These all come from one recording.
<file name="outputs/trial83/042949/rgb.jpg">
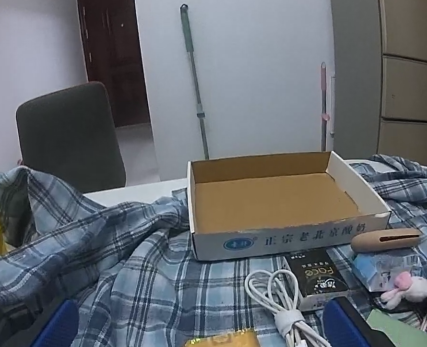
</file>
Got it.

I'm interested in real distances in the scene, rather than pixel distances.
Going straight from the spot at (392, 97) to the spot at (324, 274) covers 998 mm.
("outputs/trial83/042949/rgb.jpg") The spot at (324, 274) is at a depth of 250 mm.
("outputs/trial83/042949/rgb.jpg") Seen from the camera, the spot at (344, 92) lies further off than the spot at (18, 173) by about 1066 mm.
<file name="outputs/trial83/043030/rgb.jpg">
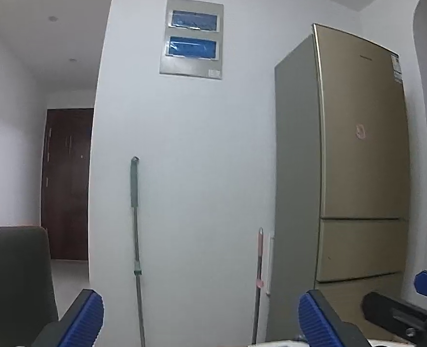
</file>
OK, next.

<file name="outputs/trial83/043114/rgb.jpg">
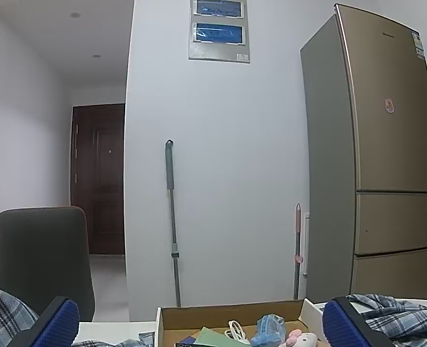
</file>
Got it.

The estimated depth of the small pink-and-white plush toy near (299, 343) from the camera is 292 mm.
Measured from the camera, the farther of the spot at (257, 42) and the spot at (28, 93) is the spot at (28, 93).
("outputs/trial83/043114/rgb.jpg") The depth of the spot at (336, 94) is 1188 mm.
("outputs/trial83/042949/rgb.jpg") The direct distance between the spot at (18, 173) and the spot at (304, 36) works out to 1434 mm.
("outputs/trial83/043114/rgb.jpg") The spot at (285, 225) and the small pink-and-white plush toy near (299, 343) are 1247 mm apart.
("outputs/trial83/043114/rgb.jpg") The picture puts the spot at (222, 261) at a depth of 1449 mm.
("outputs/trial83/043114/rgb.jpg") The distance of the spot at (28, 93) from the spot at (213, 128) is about 2252 mm.
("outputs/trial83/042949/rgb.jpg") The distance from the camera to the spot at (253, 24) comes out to 1300 mm.
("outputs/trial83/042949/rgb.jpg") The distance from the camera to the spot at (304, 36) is 1328 mm.
